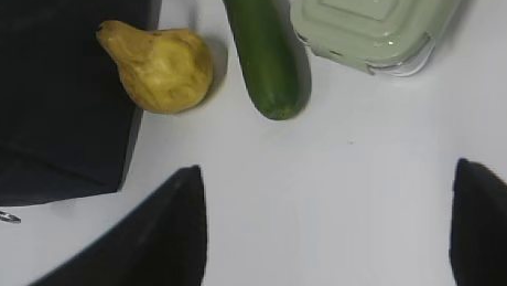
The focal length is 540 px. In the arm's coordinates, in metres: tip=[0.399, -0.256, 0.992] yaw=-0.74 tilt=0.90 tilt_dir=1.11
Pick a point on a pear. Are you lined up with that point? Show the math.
Pear: at (163, 66)
Spot straight below the gripper: (446, 282)
Error right in the picture ~ -0.184 m
Error up in the picture ~ 0.152 m
Picture right, in the arm's axes = (cos(yaw), sin(yaw)) = (cos(-0.74), sin(-0.74)) = (0.738, -0.674)
Picture up, in the arm's axes = (-sin(yaw), cos(yaw)) = (0.674, 0.738)
Move = error right * picture right + error up * picture up = -0.184 * (0.738, -0.674) + 0.152 * (0.674, 0.738) = (-0.033, 0.236) m
Goal = tip + move = (0.399, -0.256) + (-0.033, 0.236) = (0.366, -0.020) m
Distance to move = sqrt((-0.033)**2 + 0.236**2) = 0.238 m
Lined up (within 0.02 m)? 0.238 >= 0.02, so no
